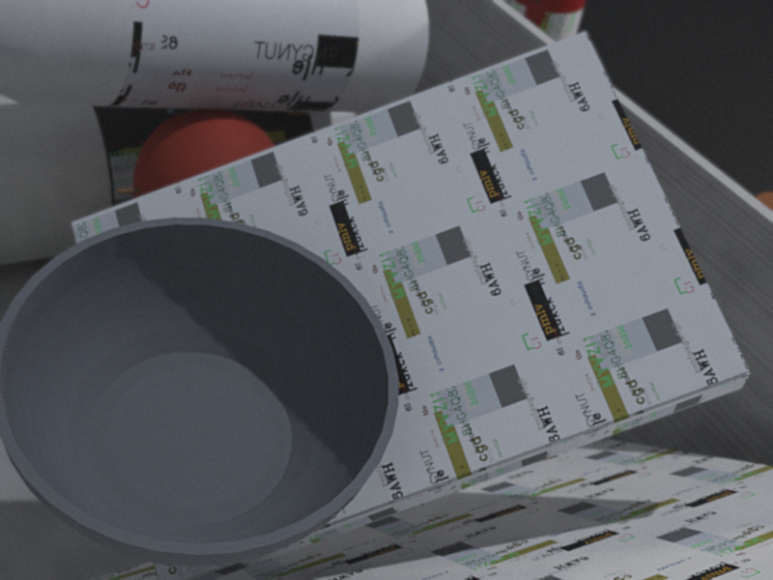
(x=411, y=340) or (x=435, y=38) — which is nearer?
(x=411, y=340)

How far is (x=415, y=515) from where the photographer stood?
392 mm

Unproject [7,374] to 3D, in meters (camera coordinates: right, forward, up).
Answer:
(-0.105, 0.297, -0.023)

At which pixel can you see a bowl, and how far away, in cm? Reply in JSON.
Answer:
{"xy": [194, 391], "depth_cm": 34.0}

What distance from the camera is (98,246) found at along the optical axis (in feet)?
1.062

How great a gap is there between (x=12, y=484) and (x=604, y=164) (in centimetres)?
28.3

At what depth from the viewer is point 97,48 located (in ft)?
1.452

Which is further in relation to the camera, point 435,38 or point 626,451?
point 435,38

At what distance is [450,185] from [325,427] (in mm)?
93

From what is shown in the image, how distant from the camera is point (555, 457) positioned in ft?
1.459

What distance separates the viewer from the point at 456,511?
1.274 feet

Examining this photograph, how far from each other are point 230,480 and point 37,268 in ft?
0.983

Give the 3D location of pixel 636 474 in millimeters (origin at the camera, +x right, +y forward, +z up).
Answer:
(92, 399, -68)

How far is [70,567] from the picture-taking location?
1.414ft

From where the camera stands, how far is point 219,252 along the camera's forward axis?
0.343 m

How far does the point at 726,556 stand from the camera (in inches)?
11.77

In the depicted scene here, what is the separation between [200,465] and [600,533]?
126 mm

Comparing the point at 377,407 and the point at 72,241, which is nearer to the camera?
the point at 377,407
